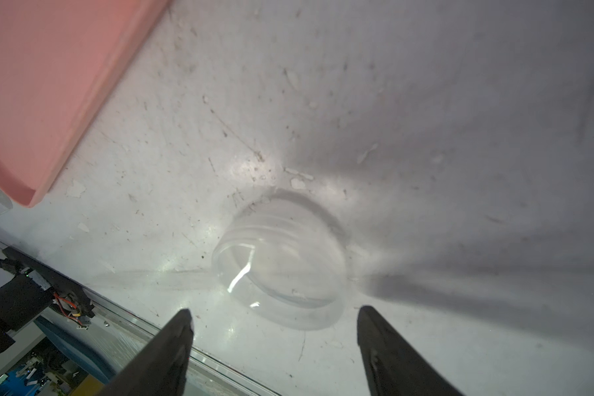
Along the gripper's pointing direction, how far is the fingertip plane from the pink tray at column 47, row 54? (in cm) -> 5.8 cm
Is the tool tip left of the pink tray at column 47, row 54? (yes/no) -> no
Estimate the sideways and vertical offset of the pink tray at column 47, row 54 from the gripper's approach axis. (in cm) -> 10.9 cm to the left, 9.6 cm up
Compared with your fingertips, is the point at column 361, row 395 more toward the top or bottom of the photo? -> bottom
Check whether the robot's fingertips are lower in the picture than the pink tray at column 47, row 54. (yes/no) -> yes
